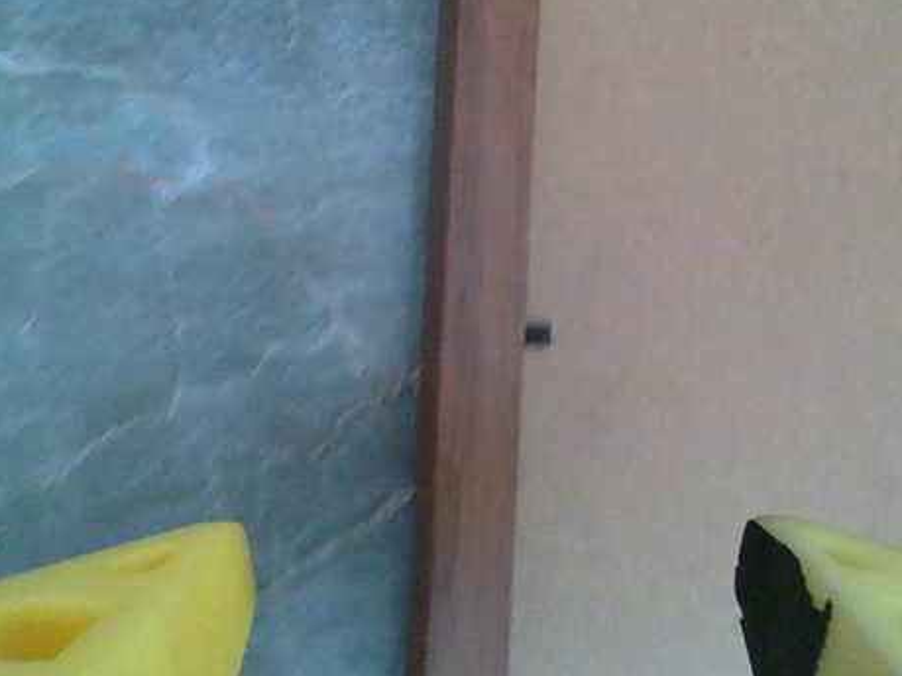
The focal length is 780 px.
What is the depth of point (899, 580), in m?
0.072
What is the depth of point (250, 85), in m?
0.137
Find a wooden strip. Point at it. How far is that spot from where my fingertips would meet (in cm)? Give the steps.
Where the fingertips would meet: at (495, 559), depth ≈ 9.4 cm
Wooden strip: at (488, 16), depth ≈ 13.8 cm
Forward = object depth - fingertip depth = 13.8 - 9.4 = 4.4 cm
Right of the fingertips ≈ -0.1 cm
Down from the fingertips ≈ -8.1 cm
Distance = √(forward² + right² + down²) = √(4.4² + (-0.1)² + (-8.1)²) = 9.2 cm
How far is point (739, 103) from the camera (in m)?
0.164
